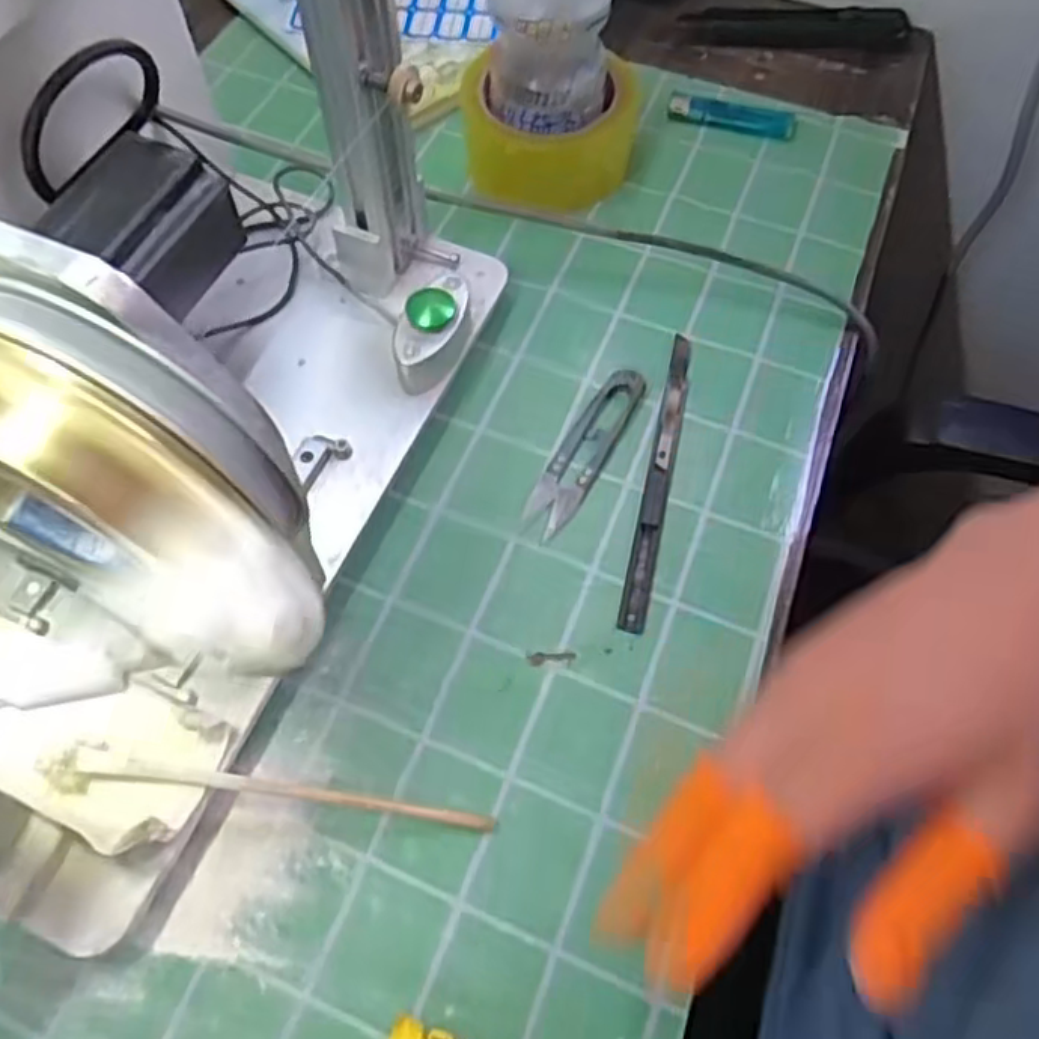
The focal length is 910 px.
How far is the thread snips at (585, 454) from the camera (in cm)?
44.3
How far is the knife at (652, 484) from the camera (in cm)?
44.1
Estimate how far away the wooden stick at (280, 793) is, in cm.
34.2
